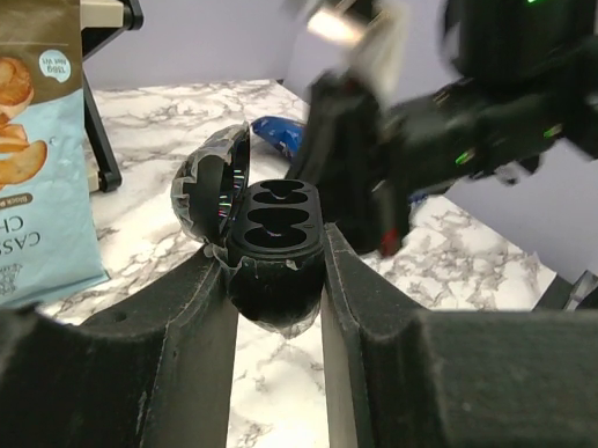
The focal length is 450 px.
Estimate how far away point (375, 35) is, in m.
0.23
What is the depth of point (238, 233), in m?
0.11
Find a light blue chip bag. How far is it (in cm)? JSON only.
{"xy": [10, 228], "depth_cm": 35.1}
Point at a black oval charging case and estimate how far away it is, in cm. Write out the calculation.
Pixel: (263, 228)
Edges: (204, 143), (317, 311)
Apparent span = sqrt((317 - 204)**2 + (311 - 143)**2) = 202 px
Real span ~ 4.9 cm
Depth = focal length * real span / apparent span = 450 * 4.9 / 202 = 10.9 cm
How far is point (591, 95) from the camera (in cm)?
25.6
